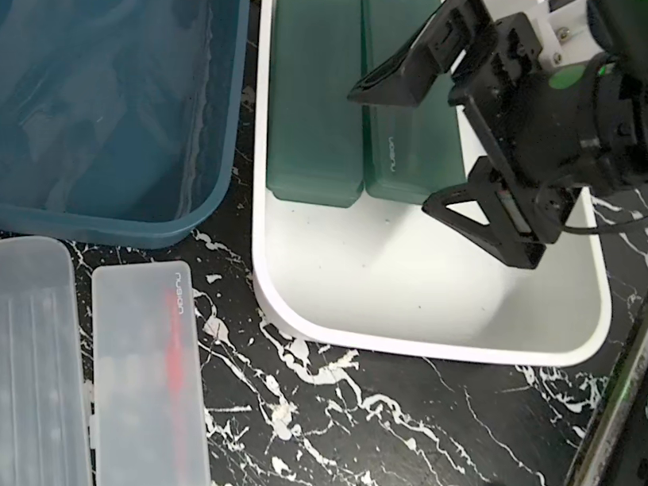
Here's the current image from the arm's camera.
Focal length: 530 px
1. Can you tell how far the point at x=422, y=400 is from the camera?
It's roughly 0.411m from the lens.
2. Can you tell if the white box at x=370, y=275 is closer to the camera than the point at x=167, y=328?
No
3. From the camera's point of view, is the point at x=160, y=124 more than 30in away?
No
